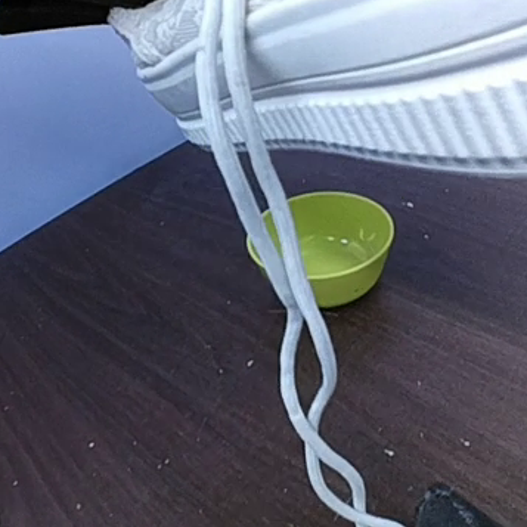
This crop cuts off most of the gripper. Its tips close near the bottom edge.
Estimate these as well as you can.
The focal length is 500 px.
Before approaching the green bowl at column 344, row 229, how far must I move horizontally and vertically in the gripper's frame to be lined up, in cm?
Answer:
Move 12.1 centimetres right and 5.6 centimetres down.
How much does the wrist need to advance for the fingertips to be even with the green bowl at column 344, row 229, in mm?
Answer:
Close to 320 millimetres.
